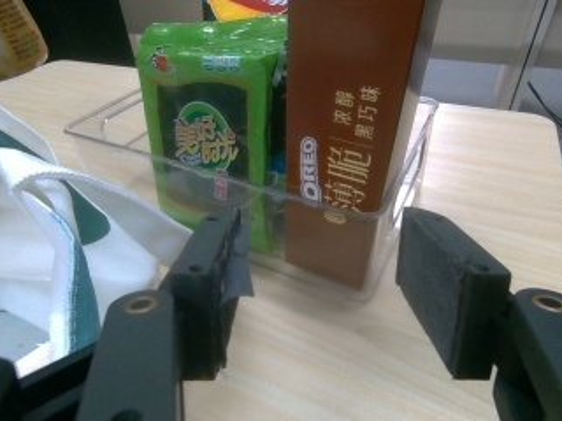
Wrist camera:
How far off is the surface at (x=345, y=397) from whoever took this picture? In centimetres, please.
Estimated at 20 cm.
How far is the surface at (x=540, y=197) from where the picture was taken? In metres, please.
0.32 m, roughly.
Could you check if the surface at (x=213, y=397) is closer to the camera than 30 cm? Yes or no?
yes
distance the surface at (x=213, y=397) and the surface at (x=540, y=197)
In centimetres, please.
Just about 30 cm.
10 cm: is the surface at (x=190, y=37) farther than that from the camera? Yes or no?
yes
